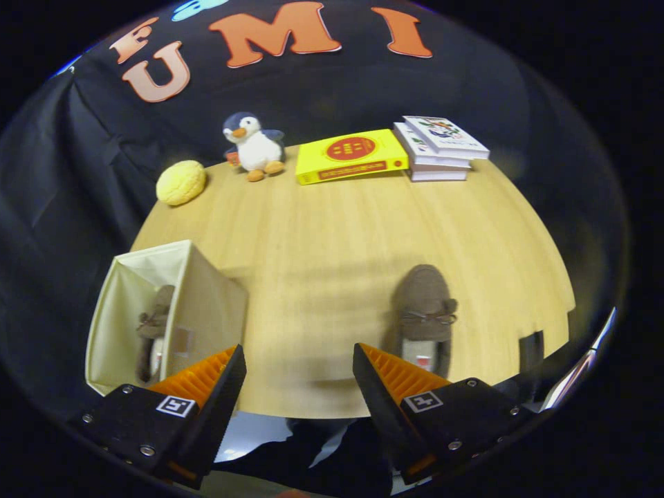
How far off is the yellow book located at 349,156 from whoever took this picture?
Answer: around 19.6 inches
How far off is the round wooden table located at 330,235 from whoever took this picture?
Answer: around 17.0 inches
How far off is the toy penguin located at 254,146 from whoever took this picture?
Answer: around 20.5 inches
How far off is the yellow bun-shaped toy located at 181,182 from whoever took this picture?
Answer: around 20.4 inches
How far off is the point at 380,402 from whoever took this picture?
Answer: around 3.2 inches
How far off is the point at 198,193 from whoever took this picture?
Answer: around 23.0 inches
